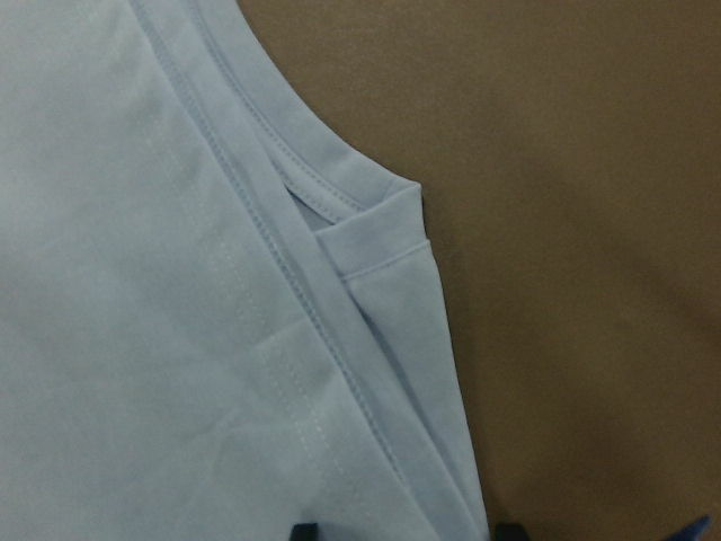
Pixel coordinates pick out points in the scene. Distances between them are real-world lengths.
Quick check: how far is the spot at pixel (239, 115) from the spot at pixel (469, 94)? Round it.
8 centimetres
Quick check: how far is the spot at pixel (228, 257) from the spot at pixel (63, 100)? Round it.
9 centimetres
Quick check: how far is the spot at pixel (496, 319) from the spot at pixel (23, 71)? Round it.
20 centimetres
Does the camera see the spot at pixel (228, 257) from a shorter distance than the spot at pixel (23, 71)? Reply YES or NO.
YES
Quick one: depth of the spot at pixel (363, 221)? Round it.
17 centimetres
